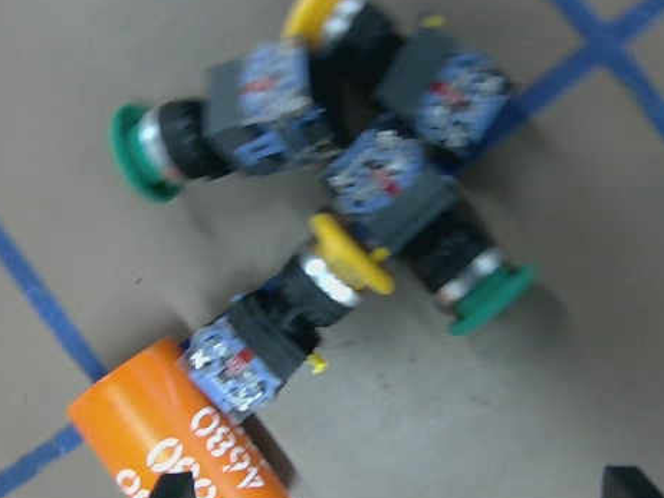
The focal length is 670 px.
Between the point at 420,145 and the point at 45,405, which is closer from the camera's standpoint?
the point at 420,145

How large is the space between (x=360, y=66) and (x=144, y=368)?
13.8 centimetres

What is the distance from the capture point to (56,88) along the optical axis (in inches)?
11.19

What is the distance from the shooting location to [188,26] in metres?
0.274

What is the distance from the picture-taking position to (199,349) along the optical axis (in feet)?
0.825

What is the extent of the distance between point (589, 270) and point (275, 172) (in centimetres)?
12.9

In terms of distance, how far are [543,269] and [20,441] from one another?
234mm

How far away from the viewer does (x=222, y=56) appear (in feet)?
0.898

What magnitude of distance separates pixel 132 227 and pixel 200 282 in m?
0.037

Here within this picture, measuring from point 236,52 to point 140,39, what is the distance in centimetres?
4.1

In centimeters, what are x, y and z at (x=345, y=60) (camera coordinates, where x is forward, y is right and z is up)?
(24.4, 0.5, 6.8)

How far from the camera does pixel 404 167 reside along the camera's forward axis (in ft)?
0.773

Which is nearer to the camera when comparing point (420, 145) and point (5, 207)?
point (420, 145)

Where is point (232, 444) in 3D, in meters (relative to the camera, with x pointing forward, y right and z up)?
(0.258, -0.038, -0.075)

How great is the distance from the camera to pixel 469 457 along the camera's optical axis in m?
0.278

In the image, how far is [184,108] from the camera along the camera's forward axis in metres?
0.249

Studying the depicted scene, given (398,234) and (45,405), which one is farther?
(45,405)

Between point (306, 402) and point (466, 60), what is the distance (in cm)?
15.0

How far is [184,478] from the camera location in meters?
0.139

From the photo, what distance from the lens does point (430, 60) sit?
9.28 inches

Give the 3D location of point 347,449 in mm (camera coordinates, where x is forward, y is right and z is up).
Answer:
(282, 6, -84)
